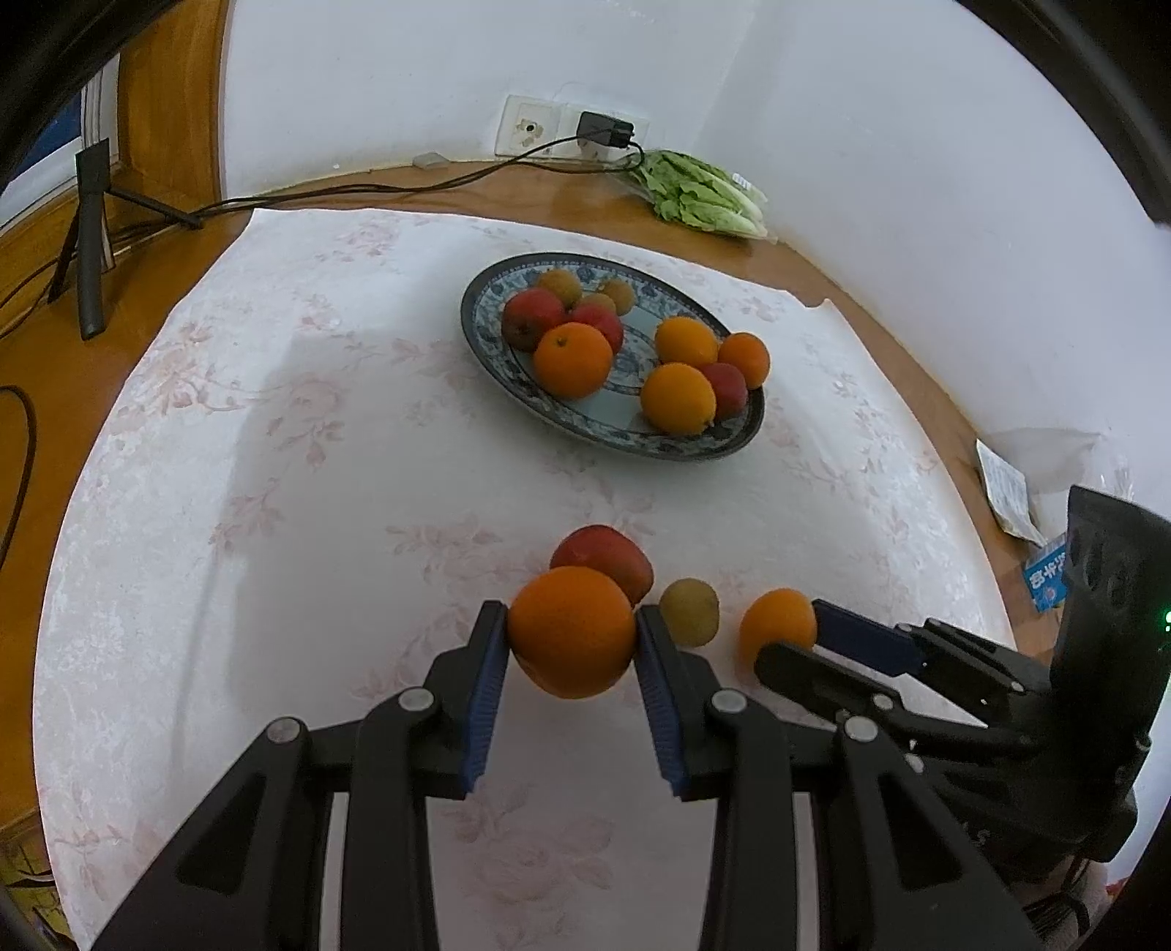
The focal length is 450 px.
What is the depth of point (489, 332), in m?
0.214
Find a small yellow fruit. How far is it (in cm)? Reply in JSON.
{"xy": [689, 606], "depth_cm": 14.9}
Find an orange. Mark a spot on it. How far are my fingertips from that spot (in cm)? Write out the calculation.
Where the fingertips would meet: pixel (566, 616), depth: about 13.1 cm
Orange: pixel (571, 622), depth: about 10.3 cm
Ahead = object depth - fingertip depth = 10.3 - 13.1 = -2.8 cm
Right of the fingertips: about 0.1 cm
Down from the fingertips: about -0.6 cm
Total distance = sqrt(ahead^2 + right^2 + down^2) = sqrt((-2.8)^2 + 0.1^2 + (-0.6)^2) = 2.9 cm
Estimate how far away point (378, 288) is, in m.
0.226
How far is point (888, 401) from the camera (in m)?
0.338
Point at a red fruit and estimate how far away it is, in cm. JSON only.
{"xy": [534, 312], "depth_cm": 19.9}
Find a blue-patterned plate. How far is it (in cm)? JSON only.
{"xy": [607, 418], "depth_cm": 21.0}
